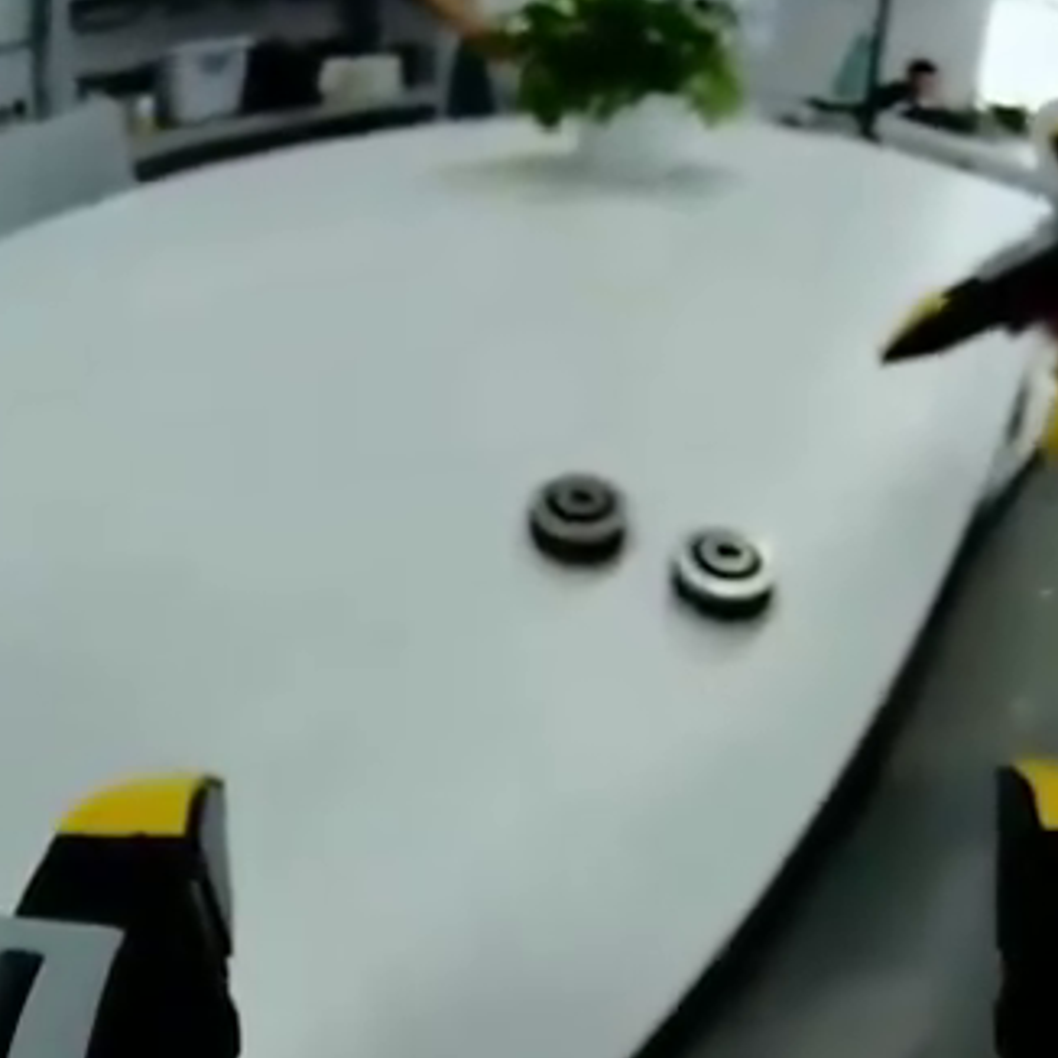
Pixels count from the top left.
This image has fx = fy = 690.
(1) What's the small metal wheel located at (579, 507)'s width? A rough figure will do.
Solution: 0.04 m.
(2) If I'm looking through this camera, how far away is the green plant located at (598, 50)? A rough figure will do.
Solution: 0.77 m.
